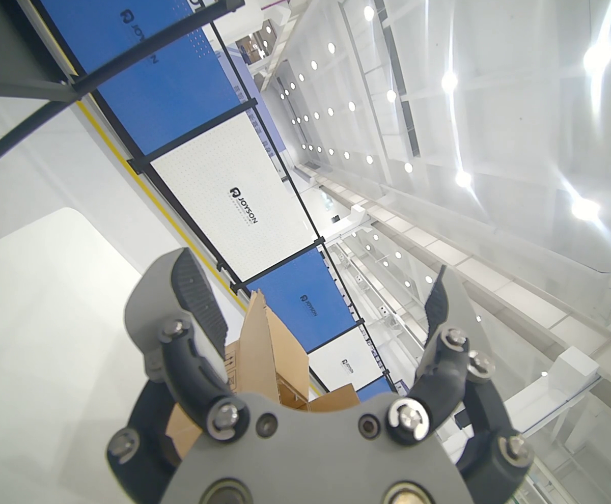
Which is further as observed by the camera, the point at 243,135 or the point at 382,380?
the point at 382,380

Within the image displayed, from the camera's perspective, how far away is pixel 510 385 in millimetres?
6918

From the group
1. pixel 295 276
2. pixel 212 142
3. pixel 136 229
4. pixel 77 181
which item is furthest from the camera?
pixel 295 276

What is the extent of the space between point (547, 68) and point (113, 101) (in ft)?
21.056

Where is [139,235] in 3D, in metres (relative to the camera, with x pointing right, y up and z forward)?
(-1.155, 0.111, 1.709)

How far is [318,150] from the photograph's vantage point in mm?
13014

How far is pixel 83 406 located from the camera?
288 mm

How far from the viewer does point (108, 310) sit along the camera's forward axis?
1.340 ft

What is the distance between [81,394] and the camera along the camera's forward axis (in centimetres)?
29.5

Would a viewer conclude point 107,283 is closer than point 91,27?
Yes

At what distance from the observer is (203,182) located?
7.559 feet

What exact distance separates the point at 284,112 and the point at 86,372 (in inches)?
530.86

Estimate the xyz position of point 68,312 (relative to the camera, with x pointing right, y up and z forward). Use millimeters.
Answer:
(-335, -85, 340)

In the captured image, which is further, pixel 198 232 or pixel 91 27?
pixel 198 232

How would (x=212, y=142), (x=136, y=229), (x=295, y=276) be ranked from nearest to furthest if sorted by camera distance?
(x=136, y=229) → (x=212, y=142) → (x=295, y=276)

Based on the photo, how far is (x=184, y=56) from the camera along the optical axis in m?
1.818

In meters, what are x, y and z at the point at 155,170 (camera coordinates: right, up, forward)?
(-1.336, 0.723, 2.188)

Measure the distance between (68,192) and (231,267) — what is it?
1592 millimetres

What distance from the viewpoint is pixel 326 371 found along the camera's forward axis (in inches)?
149.28

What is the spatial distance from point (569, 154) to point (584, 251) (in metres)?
2.284

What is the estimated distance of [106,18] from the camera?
1.572 metres

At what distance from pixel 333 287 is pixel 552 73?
5.451 metres

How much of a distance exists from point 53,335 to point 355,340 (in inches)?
145.00
